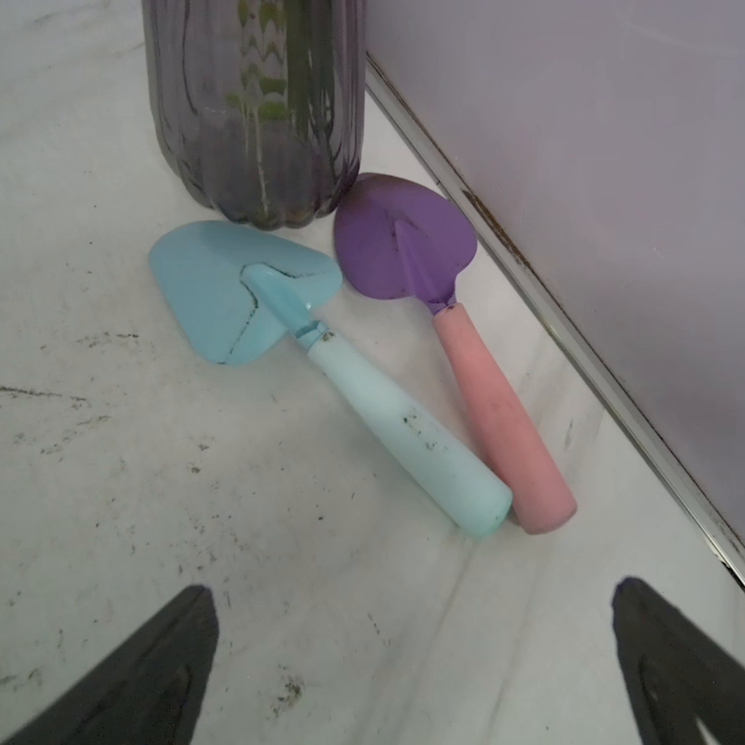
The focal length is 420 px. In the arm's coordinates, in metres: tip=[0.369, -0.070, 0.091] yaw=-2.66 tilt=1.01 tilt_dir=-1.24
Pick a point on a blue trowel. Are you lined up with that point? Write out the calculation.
Blue trowel: pixel (336, 370)
Going straight down, the gripper lands at: (362, 615)
Error right in the image ≈ -0.021 m
Error up in the image ≈ 0.082 m
Image right, in the arm's axes = (cos(yaw), sin(yaw)) = (cos(-2.66), sin(-2.66)) = (-0.886, -0.463)
Image up, in the arm's axes = (-sin(yaw), cos(yaw)) = (0.463, -0.886)
Move = error right * image right + error up * image up = -0.021 * (-0.886, -0.463) + 0.082 * (0.463, -0.886) = (0.057, -0.063) m
Target = tip + move = (0.369, -0.070) + (0.057, -0.063) = (0.426, -0.133) m
Distance to move = sqrt(0.057^2 + (-0.063)^2) = 0.085 m
Lined up (within 0.02 m)? 0.085 >= 0.02, so no
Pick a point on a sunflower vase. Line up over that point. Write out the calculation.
Sunflower vase: pixel (258, 110)
Going straight down, the gripper lands at: (362, 615)
Error right in the image ≈ -0.072 m
Error up in the image ≈ 0.200 m
Image right, in the arm's axes = (cos(yaw), sin(yaw)) = (cos(-2.66), sin(-2.66)) = (-0.886, -0.463)
Image up, in the arm's axes = (-sin(yaw), cos(yaw)) = (0.463, -0.886)
Move = error right * image right + error up * image up = -0.072 * (-0.886, -0.463) + 0.200 * (0.463, -0.886) = (0.156, -0.144) m
Target = tip + move = (0.369, -0.070) + (0.156, -0.144) = (0.525, -0.214) m
Distance to move = sqrt(0.156^2 + (-0.144)^2) = 0.212 m
Lined up already (within 0.02 m)? 0.212 >= 0.02, so no
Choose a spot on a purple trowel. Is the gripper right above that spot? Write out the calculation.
Purple trowel: pixel (465, 362)
Going straight down, the gripper lands at: (362, 615)
Error right in the image ≈ 0.037 m
Error up in the image ≈ 0.095 m
Image right, in the arm's axes = (cos(yaw), sin(yaw)) = (cos(-2.66), sin(-2.66)) = (-0.886, -0.463)
Image up, in the arm's axes = (-sin(yaw), cos(yaw)) = (0.463, -0.886)
Move = error right * image right + error up * image up = 0.037 * (-0.886, -0.463) + 0.095 * (0.463, -0.886) = (0.011, -0.101) m
Target = tip + move = (0.369, -0.070) + (0.011, -0.101) = (0.380, -0.171) m
Distance to move = sqrt(0.011^2 + (-0.101)^2) = 0.102 m
Lined up (within 0.02 m)? 0.102 >= 0.02, so no
